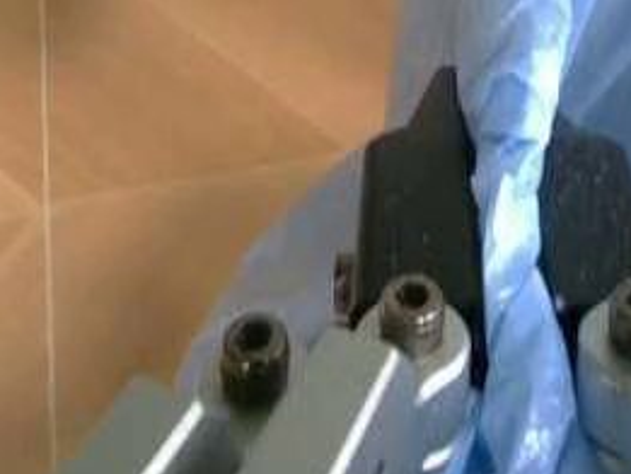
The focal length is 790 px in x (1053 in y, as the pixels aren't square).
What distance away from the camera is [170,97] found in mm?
561

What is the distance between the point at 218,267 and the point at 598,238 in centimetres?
42.6

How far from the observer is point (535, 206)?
0.101 m

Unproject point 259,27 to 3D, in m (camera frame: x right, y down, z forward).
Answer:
(-0.040, -0.119, 0.594)

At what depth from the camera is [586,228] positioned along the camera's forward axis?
100mm

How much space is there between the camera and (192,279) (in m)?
0.509

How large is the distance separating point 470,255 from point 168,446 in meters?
0.040

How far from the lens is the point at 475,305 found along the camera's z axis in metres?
0.094

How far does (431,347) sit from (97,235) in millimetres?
450

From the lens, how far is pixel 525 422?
8.9 centimetres

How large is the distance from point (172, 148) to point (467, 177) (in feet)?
1.493

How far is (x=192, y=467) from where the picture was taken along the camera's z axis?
0.274 ft

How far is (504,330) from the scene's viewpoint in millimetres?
93

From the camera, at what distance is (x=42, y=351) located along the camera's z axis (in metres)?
0.484

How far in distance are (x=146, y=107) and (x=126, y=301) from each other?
0.110 metres

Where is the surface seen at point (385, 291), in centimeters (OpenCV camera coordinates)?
(0.9, 0.5, 9.2)

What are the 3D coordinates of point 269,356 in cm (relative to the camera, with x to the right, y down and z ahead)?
(-0.5, 1.0, 9.5)
